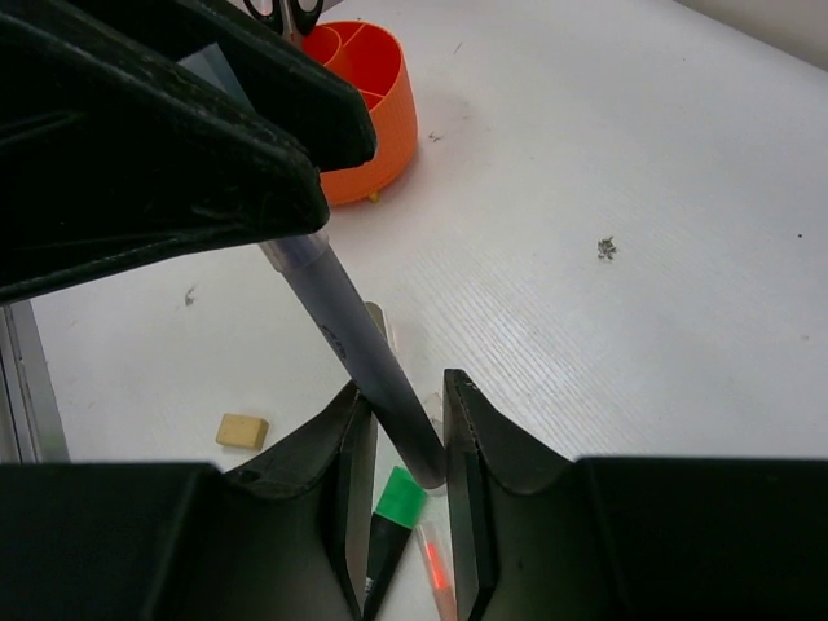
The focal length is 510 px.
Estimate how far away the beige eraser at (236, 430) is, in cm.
38.5
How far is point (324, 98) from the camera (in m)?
0.09
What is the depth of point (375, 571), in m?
0.30
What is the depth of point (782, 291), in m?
0.35
